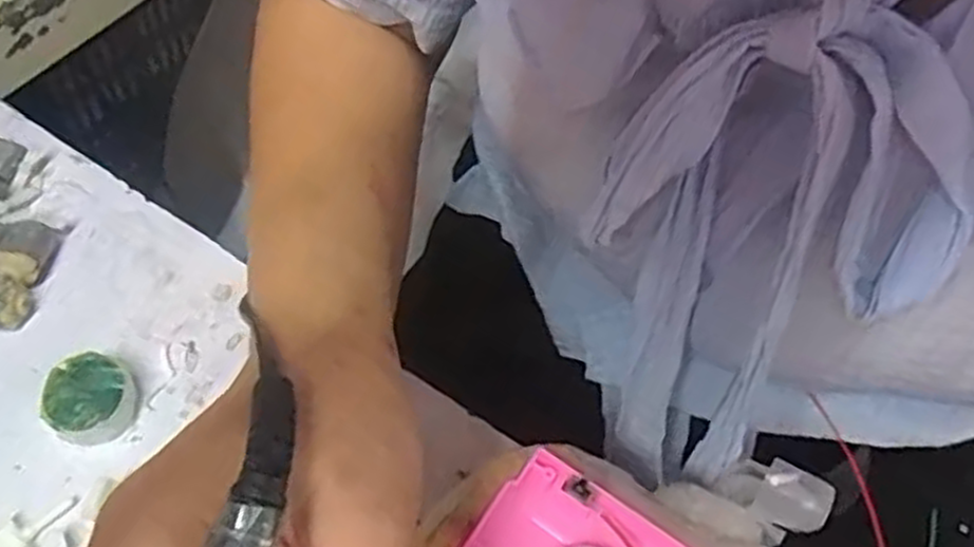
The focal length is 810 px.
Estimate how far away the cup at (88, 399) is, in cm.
31.6
